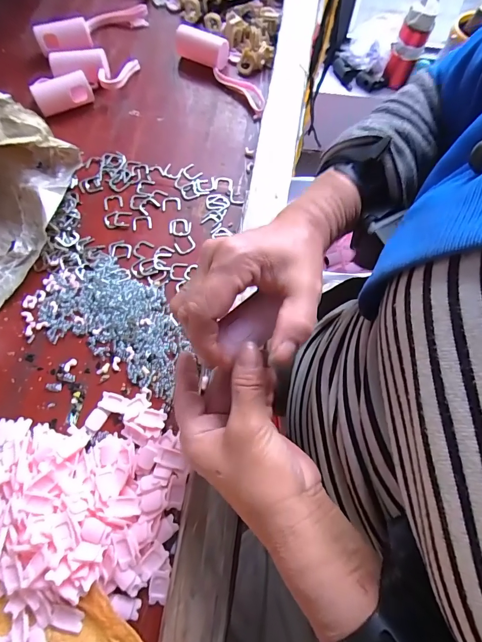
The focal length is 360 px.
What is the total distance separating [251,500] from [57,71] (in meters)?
0.501

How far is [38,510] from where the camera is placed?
262 mm

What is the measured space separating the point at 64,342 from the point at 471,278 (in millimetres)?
318

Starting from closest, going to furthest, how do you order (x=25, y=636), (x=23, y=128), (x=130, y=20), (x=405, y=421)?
(x=405, y=421), (x=25, y=636), (x=23, y=128), (x=130, y=20)

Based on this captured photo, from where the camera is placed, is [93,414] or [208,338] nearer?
[208,338]

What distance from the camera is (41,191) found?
0.342 m

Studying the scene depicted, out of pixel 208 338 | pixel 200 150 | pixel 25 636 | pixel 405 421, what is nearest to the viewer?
pixel 405 421

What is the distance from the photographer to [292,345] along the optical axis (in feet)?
0.620

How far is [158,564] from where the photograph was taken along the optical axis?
0.260 m

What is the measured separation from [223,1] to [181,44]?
0.095 meters

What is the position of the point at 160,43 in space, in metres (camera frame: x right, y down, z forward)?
(-0.109, -0.378, 0.484)

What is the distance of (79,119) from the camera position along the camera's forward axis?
0.426 metres

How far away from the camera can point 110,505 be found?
26.4 cm

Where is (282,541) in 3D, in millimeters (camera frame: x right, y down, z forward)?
(22, 115, 185)

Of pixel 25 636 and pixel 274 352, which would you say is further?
pixel 25 636

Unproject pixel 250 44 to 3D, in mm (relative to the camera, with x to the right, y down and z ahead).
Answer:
(13, -354, 456)

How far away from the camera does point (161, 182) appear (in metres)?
0.394

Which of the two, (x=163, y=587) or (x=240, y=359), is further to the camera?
(x=163, y=587)

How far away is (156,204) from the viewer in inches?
15.09

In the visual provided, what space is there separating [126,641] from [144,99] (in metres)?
0.530

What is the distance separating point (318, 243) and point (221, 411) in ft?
0.420

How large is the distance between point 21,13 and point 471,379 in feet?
2.305

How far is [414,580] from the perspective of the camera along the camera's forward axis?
0.183 m
